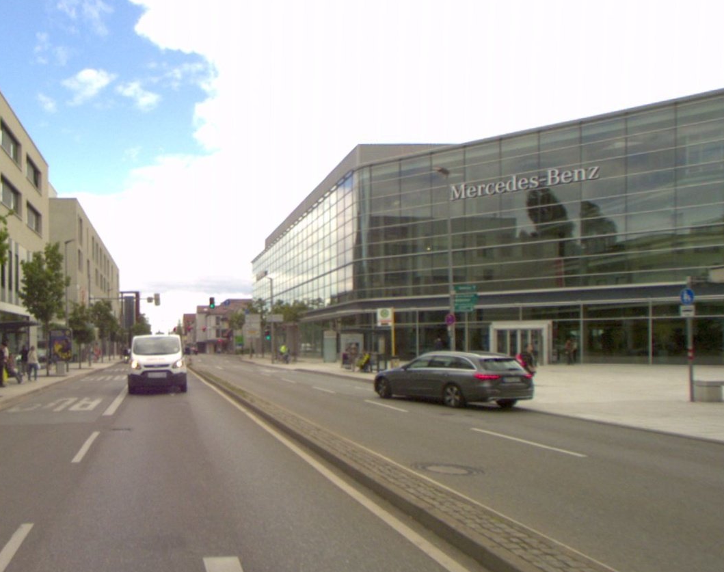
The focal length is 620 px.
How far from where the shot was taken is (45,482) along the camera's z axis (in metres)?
6.71

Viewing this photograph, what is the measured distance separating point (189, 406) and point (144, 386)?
3.37 meters

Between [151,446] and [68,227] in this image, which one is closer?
[151,446]

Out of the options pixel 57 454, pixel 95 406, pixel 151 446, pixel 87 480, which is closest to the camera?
pixel 87 480

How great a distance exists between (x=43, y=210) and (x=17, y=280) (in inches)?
375

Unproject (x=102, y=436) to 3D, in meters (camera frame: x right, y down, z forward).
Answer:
(-4.94, 2.73, 10.40)

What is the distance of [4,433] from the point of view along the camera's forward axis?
34.5 feet

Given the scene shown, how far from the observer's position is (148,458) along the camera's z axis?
8481 millimetres

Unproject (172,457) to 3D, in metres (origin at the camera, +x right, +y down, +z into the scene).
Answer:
(-2.94, 2.51, 8.62)

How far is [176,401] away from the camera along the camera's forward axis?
1747cm

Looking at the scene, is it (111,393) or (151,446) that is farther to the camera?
(111,393)

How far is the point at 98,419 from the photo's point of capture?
1309 centimetres

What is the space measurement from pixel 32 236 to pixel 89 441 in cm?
3106

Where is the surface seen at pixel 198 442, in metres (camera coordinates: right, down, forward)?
(-2.98, 2.65, 10.15)

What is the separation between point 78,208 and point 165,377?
44.3 metres

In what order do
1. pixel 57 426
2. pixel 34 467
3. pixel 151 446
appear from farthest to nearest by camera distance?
pixel 57 426
pixel 151 446
pixel 34 467

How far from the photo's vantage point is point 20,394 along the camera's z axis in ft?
57.6

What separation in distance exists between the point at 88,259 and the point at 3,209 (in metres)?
35.5

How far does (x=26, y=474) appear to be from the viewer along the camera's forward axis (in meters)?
7.11

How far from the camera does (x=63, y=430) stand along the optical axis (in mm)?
11181

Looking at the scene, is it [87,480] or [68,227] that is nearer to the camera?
[87,480]

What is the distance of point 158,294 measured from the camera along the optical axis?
163ft

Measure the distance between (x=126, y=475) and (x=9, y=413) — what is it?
8931 millimetres
